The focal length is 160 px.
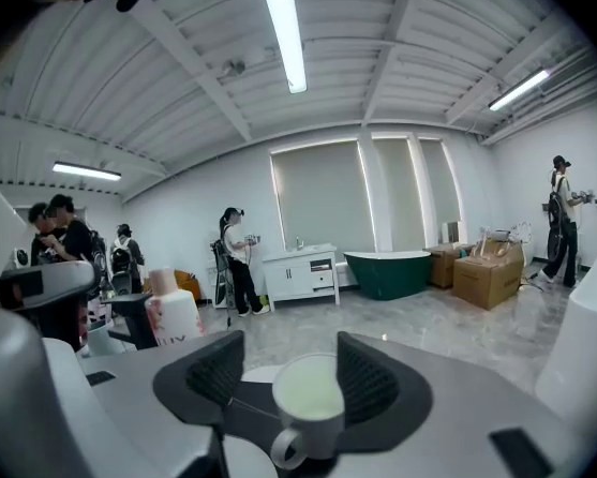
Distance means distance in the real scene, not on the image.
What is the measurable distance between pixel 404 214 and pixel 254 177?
306.9cm

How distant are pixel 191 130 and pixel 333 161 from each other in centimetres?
269.9

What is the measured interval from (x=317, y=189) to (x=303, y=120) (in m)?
1.313

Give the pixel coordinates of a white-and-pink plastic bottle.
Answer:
(172, 309)

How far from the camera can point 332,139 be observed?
297.9 cm

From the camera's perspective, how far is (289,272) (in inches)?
96.85

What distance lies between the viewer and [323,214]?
10.198 feet

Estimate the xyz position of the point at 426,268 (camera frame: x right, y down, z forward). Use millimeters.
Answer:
(2008, 430, 2189)

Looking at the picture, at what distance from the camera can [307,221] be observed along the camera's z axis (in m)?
3.129

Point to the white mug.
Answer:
[307, 400]

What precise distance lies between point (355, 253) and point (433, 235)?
1751 mm

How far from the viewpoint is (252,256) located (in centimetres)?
309.9

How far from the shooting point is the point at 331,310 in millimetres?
2309

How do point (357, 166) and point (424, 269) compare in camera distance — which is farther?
point (357, 166)

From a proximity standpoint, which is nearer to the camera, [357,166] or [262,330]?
[262,330]

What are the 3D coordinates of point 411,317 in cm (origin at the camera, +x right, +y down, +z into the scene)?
(142.2, 95.4, 168.8)

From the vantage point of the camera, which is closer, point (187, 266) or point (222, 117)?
point (222, 117)

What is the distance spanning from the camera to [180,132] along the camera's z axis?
2.187 meters

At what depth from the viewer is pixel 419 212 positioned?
2954 millimetres
